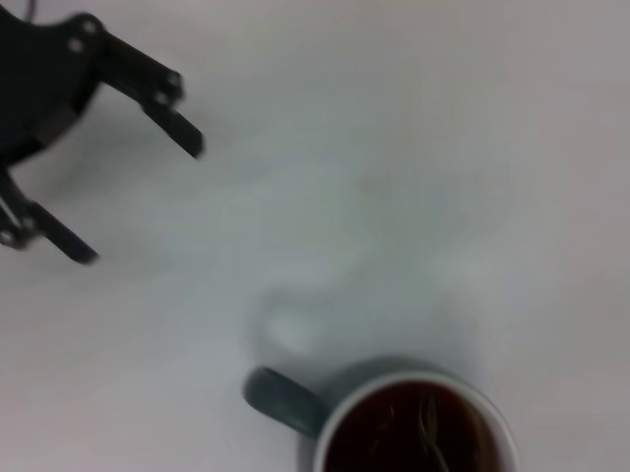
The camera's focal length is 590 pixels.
Prompt: Estimate the distance that separates the grey cup at (x=286, y=400) and the surface at (x=84, y=281). I need it in millimeters. A rough figure will do. Just the number.
Response: 142

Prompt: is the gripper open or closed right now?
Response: it's open

Prompt: Is the distance from the camera to the grey cup at (x=286, y=400) smaller than the distance from the camera to the surface at (x=516, y=294)? True or false?
Response: true

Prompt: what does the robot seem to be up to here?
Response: probably reaching for a mug

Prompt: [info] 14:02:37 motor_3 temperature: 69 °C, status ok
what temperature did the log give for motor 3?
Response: 69 °C

Prompt: Tell me how far into the scene the surface at (x=221, y=35) sits, measured from the camera. I need it in millimeters. A rough figure will do. Just the number.
Response: 355

Prompt: The surface at (x=84, y=281) is how far from the camera in millimeters? A rough figure will do. Just the number.
Response: 320

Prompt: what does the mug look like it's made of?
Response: ceramic, by the look of it

